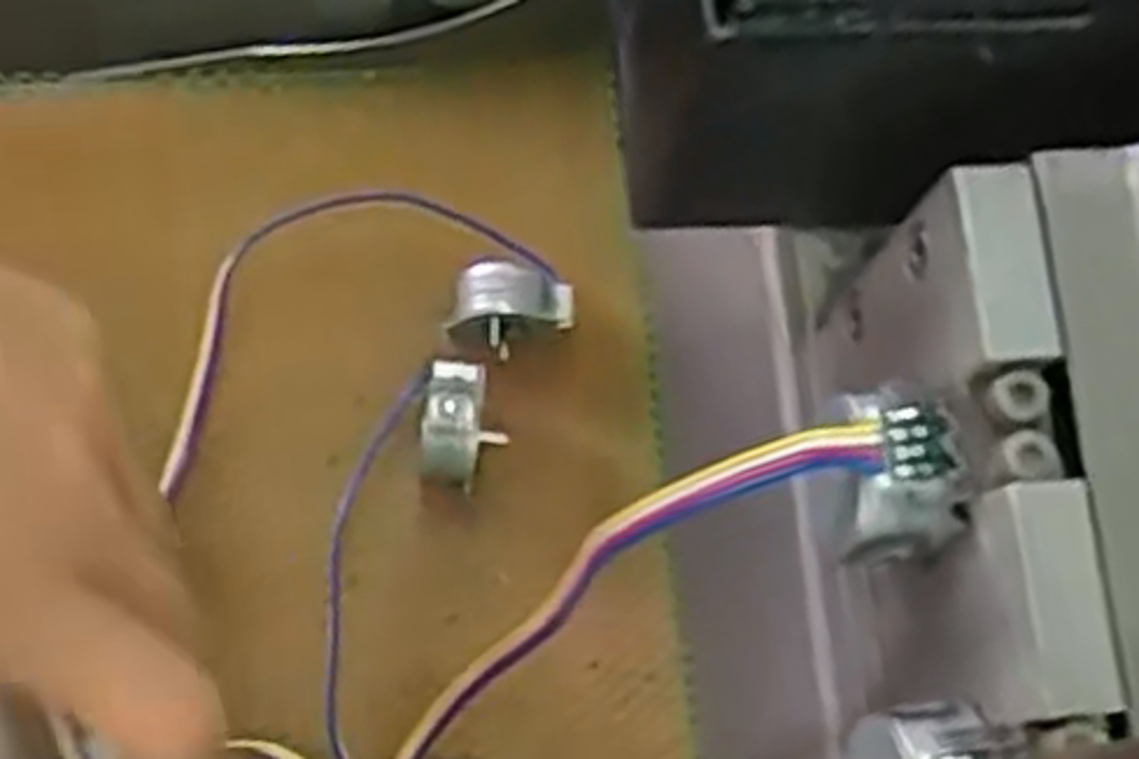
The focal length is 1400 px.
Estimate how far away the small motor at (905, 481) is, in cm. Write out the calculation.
Endpoints: (895, 390), (895, 561)
Actual span ≈ 2.3 cm
Span in pixels = 561 − 390 = 171 px
Depth = focal length × actual span / span in pixels = 1400 × 2.3 / 171 = 18.8 cm
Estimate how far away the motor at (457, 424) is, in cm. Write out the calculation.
Endpoints: (464, 359), (464, 491)
Actual span ≈ 3.2 cm
Span in pixels = 491 − 359 = 132 px
Depth = focal length × actual span / span in pixels = 1400 × 3.2 / 132 = 33.9 cm
